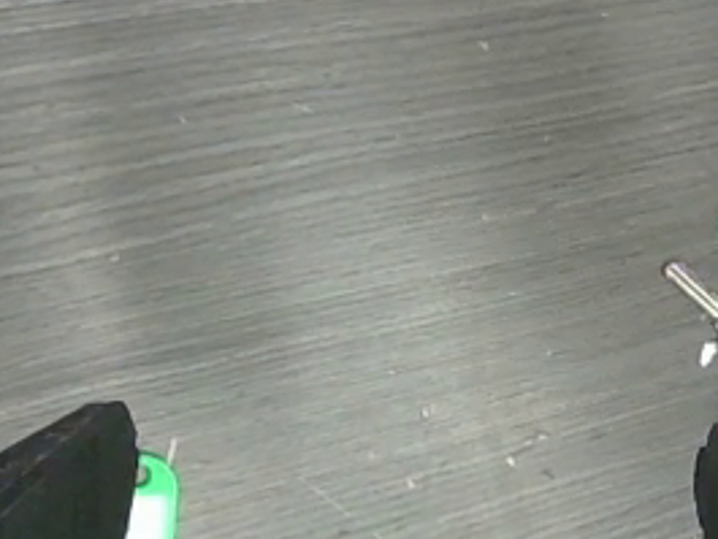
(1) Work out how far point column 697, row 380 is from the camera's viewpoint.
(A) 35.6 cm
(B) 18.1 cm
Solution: A
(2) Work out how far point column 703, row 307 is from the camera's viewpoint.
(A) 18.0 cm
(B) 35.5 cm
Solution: B
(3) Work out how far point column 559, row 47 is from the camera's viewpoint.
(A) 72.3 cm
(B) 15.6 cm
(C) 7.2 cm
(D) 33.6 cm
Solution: D
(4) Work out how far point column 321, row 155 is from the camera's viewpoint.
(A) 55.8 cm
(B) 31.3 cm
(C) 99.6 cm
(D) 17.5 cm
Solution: B
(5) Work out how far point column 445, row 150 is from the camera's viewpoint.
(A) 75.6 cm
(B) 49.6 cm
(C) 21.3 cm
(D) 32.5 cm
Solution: D
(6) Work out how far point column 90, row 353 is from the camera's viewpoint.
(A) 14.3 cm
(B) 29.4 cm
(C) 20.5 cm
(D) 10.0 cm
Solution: B
